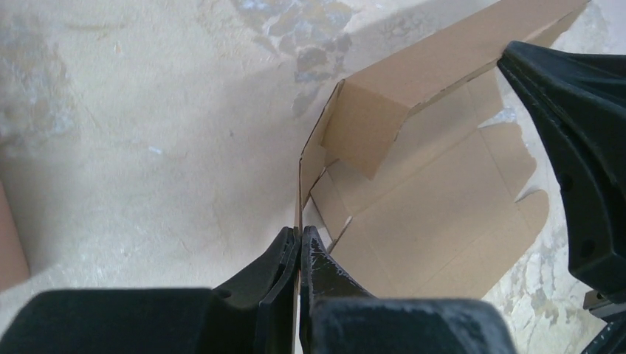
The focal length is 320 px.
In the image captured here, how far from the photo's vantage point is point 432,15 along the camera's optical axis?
317 millimetres

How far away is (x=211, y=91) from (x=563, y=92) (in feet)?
0.693

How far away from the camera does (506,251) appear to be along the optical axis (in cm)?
32.5

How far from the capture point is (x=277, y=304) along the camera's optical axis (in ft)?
0.199

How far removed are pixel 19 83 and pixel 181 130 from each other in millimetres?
95

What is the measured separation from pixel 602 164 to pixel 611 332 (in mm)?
390

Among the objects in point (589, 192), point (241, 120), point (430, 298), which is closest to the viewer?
point (589, 192)

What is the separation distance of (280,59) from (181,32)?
75 millimetres

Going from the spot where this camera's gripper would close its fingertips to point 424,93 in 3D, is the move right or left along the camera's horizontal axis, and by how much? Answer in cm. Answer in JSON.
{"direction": "right", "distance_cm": 6.0}

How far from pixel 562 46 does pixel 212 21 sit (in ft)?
1.345

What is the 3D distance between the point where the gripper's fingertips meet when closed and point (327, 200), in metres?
0.113

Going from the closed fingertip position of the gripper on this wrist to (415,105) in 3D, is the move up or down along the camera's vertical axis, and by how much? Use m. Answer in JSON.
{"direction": "up", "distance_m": 0.060}

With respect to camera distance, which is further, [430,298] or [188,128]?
[430,298]

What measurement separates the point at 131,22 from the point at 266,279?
0.223 metres

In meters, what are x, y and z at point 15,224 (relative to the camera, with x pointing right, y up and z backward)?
(-0.180, -0.027, -0.187)

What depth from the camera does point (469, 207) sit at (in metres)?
0.313

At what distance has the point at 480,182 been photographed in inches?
12.62

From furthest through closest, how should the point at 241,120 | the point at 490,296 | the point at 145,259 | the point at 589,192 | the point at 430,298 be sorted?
the point at 490,296
the point at 430,298
the point at 241,120
the point at 145,259
the point at 589,192

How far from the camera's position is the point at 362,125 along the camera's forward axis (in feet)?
0.560

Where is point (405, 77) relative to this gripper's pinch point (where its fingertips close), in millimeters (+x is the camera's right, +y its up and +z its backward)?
(54, 79, -18)

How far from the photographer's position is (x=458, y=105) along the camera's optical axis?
1.029 feet

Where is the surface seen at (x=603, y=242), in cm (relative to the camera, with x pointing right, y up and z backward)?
(10.3, -2.2, -11.3)

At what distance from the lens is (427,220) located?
29.4 cm

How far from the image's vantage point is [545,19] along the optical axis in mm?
197

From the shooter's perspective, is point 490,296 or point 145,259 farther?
point 490,296

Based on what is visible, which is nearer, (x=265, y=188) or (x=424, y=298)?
(x=265, y=188)

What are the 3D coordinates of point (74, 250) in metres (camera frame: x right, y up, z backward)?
(-0.152, -0.044, -0.196)
